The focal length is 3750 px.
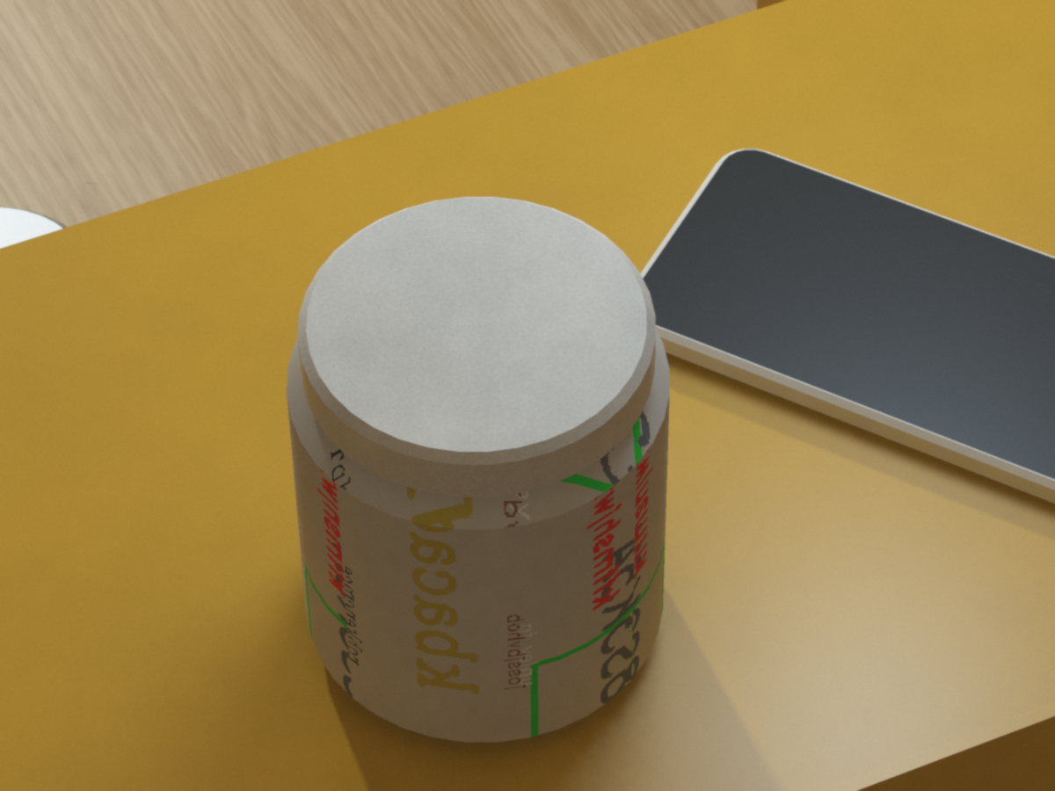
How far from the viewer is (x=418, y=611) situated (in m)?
0.843

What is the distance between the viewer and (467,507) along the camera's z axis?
81.7 cm

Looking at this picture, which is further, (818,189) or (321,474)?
(818,189)

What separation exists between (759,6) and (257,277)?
0.485 metres

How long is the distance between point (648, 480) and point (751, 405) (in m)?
0.117

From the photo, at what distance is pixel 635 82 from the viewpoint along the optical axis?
1.028m

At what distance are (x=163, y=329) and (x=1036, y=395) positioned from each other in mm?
224

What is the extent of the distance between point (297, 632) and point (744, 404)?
0.132 m

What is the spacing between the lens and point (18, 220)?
1421 mm

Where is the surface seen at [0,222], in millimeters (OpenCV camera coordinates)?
(-199, -65, 1421)

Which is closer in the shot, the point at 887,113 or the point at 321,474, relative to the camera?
the point at 321,474

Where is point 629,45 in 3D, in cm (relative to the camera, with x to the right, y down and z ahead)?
(4.2, -14.3, 153.0)

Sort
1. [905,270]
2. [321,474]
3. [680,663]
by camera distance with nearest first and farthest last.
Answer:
[321,474] < [680,663] < [905,270]

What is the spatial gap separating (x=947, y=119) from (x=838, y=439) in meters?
0.118

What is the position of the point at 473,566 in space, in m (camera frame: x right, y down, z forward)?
(-0.012, 0.038, 0.827)

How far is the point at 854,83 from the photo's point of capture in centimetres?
102.7

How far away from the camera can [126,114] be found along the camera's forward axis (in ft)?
4.943

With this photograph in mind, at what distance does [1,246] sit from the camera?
1.413 metres

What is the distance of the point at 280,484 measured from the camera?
0.937 m

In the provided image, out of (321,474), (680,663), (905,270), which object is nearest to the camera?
(321,474)

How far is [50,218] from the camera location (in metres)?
1.426

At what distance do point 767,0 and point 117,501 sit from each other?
0.548 metres
